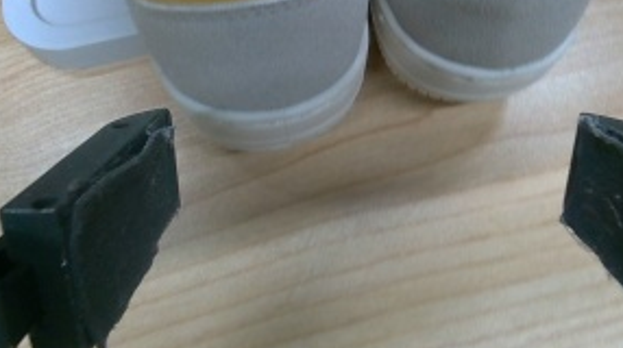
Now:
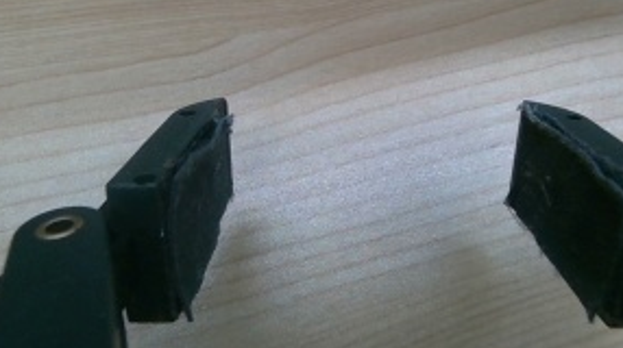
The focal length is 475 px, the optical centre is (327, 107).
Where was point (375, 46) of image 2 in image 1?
hidden
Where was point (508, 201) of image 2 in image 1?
on the gripper
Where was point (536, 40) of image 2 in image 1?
[269, 224]
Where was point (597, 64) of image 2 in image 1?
[328, 255]
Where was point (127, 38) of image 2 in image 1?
out of view
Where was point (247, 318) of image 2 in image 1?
out of view
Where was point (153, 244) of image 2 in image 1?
on the gripper
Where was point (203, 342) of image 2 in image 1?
out of view
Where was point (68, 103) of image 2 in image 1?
out of view
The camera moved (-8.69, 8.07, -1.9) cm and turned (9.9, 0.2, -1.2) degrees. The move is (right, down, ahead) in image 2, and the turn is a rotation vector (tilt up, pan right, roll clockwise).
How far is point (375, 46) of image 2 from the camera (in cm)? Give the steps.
In image 1: hidden, so can't triangulate
Depth ≈ 14.9 cm
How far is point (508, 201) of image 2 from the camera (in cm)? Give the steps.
In image 1: it moves with the camera, so can't triangulate
Depth ≈ 12.0 cm
